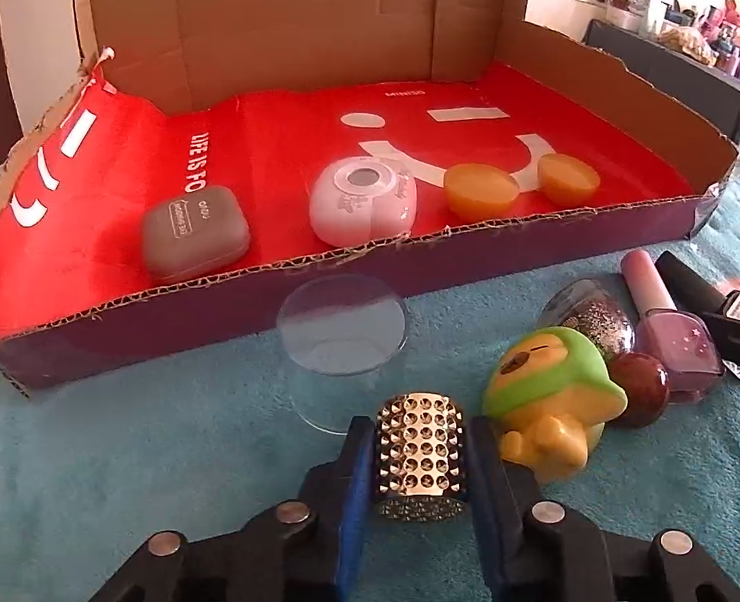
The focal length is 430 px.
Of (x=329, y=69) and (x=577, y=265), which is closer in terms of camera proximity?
(x=577, y=265)

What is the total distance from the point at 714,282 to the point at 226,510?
255 millimetres

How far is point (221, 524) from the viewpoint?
0.106m

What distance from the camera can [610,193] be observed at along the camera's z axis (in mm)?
224

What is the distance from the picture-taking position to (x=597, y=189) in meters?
0.207

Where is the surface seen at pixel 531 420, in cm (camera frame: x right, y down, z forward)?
(4.3, 3.2, 10.6)

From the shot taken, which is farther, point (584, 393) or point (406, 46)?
point (406, 46)

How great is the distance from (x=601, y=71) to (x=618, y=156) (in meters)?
0.066

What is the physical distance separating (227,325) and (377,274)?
5.5 centimetres

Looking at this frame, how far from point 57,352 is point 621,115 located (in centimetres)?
33.1

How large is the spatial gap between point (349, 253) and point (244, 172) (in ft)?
0.448

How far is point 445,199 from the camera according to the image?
0.199 m

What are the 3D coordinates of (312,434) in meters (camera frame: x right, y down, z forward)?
(-0.019, 0.041, 0.129)

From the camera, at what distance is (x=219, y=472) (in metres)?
0.118

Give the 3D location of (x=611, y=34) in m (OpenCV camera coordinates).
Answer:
(0.736, -0.871, 1.006)

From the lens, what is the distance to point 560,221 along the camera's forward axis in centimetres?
14.4

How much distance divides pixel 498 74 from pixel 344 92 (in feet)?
0.475

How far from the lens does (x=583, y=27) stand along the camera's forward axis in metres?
1.100

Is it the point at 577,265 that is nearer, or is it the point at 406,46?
the point at 577,265

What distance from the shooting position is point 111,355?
132 millimetres

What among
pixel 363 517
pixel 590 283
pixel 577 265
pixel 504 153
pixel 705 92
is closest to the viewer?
pixel 363 517

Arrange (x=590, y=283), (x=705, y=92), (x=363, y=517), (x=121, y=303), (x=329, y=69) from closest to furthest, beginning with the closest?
(x=363, y=517) < (x=121, y=303) < (x=590, y=283) < (x=329, y=69) < (x=705, y=92)

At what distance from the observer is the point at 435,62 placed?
33.9 centimetres
